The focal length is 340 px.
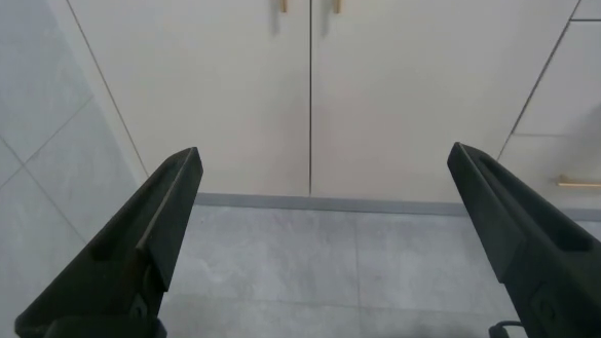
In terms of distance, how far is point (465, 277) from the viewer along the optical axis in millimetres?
855

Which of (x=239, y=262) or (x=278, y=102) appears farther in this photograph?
(x=239, y=262)

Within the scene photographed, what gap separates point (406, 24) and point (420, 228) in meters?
0.597

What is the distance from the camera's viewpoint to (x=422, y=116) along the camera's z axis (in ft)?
2.319

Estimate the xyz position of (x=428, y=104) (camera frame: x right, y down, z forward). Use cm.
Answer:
(26.4, -13.3, 68.4)

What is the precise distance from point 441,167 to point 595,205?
0.457m

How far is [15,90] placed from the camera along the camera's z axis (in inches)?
20.84

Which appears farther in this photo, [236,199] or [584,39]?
[236,199]

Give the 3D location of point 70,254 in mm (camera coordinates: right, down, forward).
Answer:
(-456, 169, 658)

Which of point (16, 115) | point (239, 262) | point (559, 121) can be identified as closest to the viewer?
point (16, 115)

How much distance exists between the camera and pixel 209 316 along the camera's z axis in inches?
31.58

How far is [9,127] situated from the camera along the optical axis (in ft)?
1.707

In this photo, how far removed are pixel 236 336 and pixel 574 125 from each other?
0.875m

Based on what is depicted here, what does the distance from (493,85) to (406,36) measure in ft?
0.688

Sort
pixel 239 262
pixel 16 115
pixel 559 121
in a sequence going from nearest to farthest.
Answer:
pixel 16 115 → pixel 559 121 → pixel 239 262

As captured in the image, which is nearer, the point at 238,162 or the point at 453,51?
the point at 453,51

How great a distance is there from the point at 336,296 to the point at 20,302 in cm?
63.3

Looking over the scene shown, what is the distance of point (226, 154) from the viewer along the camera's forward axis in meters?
0.814

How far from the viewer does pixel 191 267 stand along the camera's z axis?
89.5 centimetres

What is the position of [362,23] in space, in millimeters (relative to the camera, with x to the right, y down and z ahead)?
(107, -254, 580)

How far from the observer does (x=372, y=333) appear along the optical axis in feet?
2.519

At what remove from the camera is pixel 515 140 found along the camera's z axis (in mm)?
734

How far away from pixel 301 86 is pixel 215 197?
48.7cm
